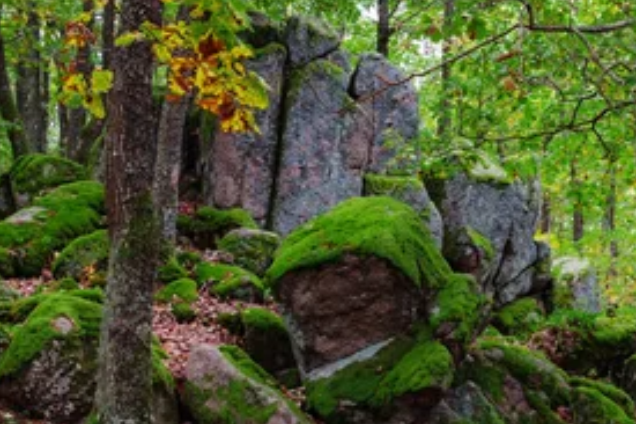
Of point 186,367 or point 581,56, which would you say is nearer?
point 581,56

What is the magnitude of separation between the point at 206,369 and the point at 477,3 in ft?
18.4

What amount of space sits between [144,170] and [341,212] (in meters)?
4.64

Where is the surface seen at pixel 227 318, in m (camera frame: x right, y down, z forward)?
(-1.34, 1.59, 11.69)

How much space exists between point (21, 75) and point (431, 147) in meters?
19.3

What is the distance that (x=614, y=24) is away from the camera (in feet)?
23.8

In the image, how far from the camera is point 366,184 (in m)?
17.5

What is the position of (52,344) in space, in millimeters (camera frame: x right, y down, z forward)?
(-3008, 1499, 8964)

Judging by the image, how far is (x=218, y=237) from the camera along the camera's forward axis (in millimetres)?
15306

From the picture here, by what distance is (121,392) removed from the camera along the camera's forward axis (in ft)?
24.6

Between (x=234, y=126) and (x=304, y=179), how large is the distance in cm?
1243

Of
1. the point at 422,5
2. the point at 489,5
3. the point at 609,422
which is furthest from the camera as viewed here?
the point at 422,5

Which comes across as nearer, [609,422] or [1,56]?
[609,422]

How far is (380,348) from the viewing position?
1044 cm

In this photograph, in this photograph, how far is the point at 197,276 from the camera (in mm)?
13176

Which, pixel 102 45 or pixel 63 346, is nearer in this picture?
pixel 63 346

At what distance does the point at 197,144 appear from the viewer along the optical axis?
17536mm

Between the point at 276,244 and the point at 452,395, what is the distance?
5.19 meters

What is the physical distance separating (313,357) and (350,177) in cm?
726

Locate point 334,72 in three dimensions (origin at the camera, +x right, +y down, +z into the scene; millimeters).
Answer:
(378, -3108, 17564)

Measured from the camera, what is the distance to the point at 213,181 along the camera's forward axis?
54.6 ft

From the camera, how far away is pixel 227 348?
1039 cm

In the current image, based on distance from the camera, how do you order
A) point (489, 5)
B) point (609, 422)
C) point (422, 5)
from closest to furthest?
point (489, 5) < point (609, 422) < point (422, 5)
